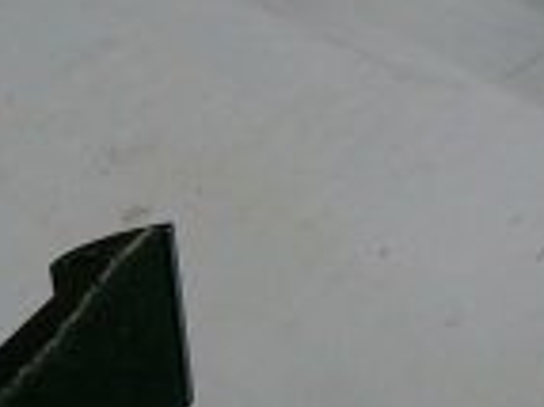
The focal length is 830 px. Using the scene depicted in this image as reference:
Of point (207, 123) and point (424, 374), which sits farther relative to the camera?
point (207, 123)

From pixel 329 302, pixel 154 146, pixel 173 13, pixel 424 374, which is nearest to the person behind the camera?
pixel 424 374

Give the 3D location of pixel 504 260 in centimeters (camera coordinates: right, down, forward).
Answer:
(6.1, 1.5, 21.0)

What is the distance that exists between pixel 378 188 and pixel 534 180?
0.149 ft

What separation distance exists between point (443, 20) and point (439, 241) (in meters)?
0.108

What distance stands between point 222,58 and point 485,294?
152mm

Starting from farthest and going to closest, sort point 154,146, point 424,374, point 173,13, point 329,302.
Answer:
point 173,13 → point 154,146 → point 329,302 → point 424,374

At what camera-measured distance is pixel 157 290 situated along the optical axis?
0.096m

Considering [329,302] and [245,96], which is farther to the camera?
[245,96]

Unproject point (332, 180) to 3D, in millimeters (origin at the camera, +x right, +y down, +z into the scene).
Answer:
(19, -7, 251)

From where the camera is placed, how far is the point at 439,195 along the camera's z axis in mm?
233

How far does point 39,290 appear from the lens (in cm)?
25.2

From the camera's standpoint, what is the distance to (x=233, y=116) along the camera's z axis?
0.287 m

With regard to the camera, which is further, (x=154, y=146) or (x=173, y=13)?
(x=173, y=13)

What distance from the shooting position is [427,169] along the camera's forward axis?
24.2 cm

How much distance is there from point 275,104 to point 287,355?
105 millimetres

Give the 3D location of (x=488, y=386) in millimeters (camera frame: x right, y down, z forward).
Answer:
(50, 42, 184)

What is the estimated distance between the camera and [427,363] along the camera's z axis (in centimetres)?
19.4

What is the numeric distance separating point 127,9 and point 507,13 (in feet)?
0.527

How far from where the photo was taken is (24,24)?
37.5cm

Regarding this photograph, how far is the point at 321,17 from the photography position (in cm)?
31.9

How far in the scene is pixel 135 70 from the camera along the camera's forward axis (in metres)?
0.325
